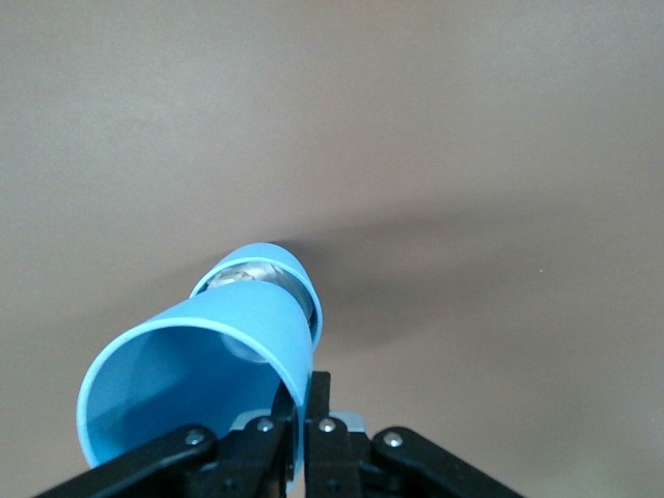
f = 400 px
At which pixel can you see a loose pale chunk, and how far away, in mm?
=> I can't tell, because I don't see any loose pale chunk.
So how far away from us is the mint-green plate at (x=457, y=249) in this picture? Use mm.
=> I can't answer that: there isn't a mint-green plate in the photo.
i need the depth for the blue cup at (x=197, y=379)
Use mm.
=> About 191 mm.
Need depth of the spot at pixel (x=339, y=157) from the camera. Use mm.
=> About 321 mm.
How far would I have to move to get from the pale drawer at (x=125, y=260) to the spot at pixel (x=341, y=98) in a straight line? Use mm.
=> I can't tell, because I don't see any pale drawer.
